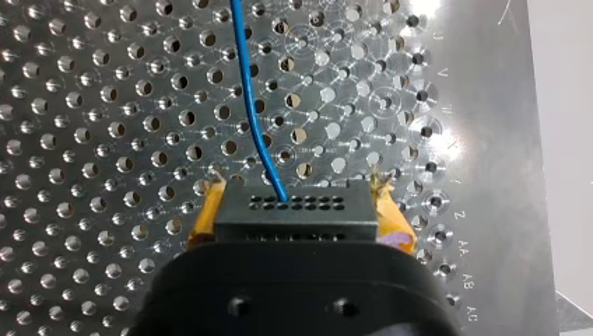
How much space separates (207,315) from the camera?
2.80 inches

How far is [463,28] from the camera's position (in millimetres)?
239

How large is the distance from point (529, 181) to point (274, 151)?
0.152 metres

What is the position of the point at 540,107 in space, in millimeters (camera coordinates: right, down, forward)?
(143, -43, 250)

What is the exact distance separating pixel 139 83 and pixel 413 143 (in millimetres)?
162

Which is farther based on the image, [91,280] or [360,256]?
[91,280]

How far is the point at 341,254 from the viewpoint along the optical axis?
85mm

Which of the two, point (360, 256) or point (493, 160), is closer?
point (360, 256)

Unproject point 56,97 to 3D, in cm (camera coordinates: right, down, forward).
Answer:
(-13.7, -4.7, 24.0)

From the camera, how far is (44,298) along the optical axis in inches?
10.08

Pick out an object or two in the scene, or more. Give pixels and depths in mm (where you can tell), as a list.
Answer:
- blue cable (255, 118)
- black connector (294, 210): 109 mm

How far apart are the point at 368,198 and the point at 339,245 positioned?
31 mm

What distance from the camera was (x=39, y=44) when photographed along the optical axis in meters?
0.236

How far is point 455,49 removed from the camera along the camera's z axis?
9.46 inches

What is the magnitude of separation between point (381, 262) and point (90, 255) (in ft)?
0.736

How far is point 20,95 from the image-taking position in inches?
9.42

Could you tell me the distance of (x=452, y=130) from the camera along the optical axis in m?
0.248

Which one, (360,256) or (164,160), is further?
(164,160)
